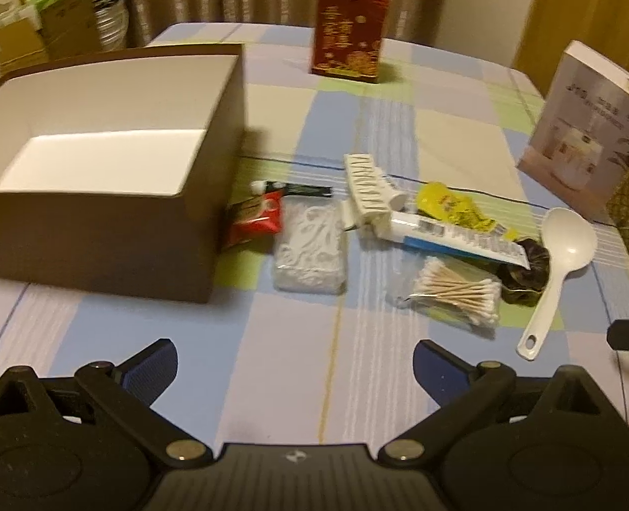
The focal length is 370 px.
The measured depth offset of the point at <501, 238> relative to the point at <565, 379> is 23.6 centimetres.
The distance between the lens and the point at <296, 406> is 23.6 centimetres.
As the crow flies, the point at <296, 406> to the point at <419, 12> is 157.2 centimetres.
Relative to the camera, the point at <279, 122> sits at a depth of 43.7 centimetres.
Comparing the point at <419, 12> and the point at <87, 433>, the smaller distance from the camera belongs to the point at <87, 433>.
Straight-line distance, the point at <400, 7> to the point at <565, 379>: 160.1 centimetres.
